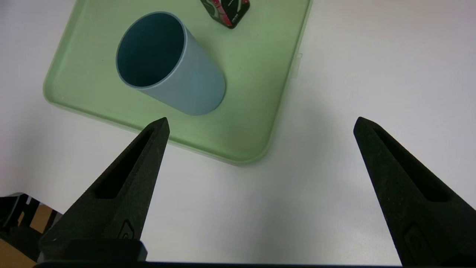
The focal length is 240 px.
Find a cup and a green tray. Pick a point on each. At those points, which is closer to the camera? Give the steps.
Cup: at (179, 61), depth ≈ 19.0 cm
Green tray: at (228, 134), depth ≈ 28.1 cm
Compare the depths: 19.0 < 28.1
Closer: cup
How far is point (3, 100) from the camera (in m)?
0.426
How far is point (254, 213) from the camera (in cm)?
25.7
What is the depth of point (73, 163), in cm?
34.9
